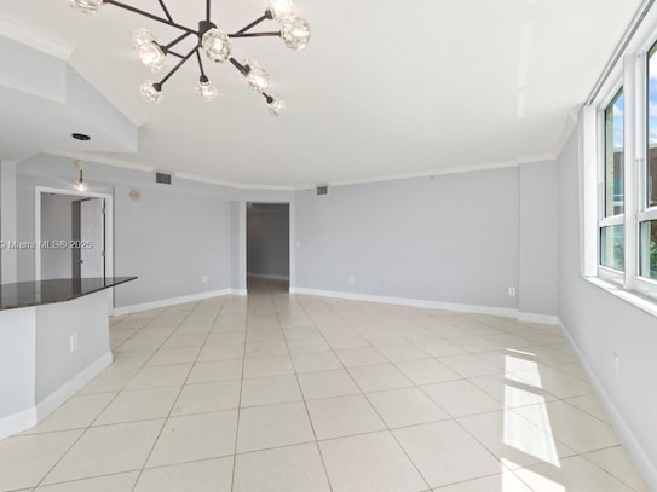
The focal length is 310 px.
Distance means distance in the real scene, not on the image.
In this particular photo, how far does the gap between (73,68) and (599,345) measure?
4391mm

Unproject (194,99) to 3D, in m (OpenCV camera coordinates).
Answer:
(-1.20, -1.31, 2.74)

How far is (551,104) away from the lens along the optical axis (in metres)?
2.87

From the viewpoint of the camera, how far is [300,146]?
162 inches

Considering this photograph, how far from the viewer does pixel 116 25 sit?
1.81 m

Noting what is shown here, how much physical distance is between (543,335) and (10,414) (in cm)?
514

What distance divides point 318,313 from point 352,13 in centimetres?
427

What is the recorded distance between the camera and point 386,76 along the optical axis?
237 cm

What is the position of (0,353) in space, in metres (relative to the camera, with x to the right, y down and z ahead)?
(-2.08, 0.68, 1.95)

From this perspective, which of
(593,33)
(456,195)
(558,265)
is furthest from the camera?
(456,195)

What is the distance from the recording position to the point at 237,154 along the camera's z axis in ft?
14.6

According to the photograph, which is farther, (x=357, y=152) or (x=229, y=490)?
(x=357, y=152)

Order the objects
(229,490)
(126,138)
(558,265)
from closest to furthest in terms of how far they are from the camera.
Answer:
(229,490), (126,138), (558,265)

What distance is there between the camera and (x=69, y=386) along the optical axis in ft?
7.91

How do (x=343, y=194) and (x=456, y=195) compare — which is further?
(x=343, y=194)

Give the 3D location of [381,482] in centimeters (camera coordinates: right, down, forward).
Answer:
(27, 119, 154)

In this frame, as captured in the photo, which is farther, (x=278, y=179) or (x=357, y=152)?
(x=278, y=179)

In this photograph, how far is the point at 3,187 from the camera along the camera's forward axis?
12.2ft

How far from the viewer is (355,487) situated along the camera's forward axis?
151cm

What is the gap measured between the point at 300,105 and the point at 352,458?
2.77 metres

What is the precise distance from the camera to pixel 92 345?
2.80m

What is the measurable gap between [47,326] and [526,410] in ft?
11.4

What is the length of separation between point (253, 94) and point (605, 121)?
313 cm
